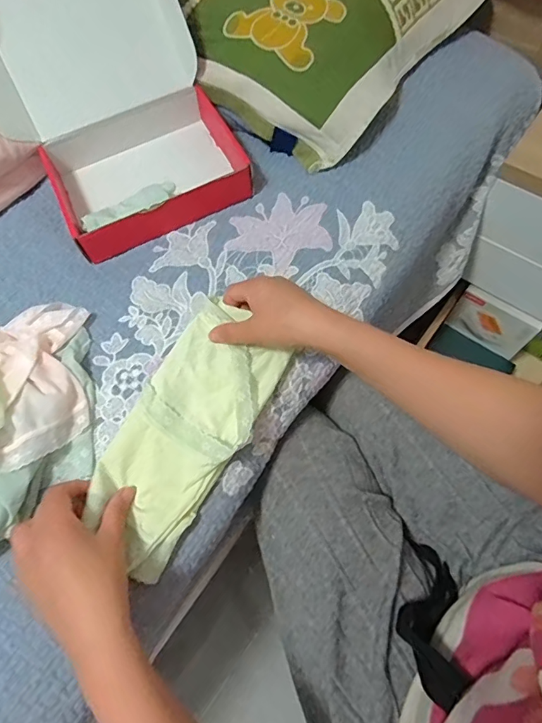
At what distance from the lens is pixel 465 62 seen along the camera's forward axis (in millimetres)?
637

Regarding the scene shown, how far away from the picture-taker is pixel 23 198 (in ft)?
1.770

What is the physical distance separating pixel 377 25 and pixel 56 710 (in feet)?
2.425

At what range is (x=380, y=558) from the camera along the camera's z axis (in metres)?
0.456

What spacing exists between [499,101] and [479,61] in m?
0.070

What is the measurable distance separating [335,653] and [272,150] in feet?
1.732

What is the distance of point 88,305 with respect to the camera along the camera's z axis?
19.09 inches

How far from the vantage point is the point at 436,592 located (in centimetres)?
47.6

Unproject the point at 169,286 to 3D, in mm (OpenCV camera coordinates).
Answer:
(-109, -81, 493)

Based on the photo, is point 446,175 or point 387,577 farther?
point 446,175

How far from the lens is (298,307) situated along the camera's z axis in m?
0.402

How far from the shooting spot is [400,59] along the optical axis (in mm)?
580

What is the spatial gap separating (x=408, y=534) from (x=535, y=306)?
1.408ft

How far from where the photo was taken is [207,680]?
760 millimetres

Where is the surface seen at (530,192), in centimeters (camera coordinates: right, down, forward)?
(32.8, -21.6, 60.5)

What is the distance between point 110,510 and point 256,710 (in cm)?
56.4

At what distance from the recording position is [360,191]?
0.535 metres

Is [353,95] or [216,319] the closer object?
[216,319]

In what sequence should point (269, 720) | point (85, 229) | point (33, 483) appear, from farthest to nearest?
point (269, 720), point (85, 229), point (33, 483)

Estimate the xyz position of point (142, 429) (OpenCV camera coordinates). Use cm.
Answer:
(-11.6, 6.0, 41.8)

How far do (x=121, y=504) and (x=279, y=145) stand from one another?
431mm

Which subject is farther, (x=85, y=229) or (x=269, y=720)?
(x=269, y=720)

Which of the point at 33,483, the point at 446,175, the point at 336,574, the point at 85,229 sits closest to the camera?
the point at 33,483
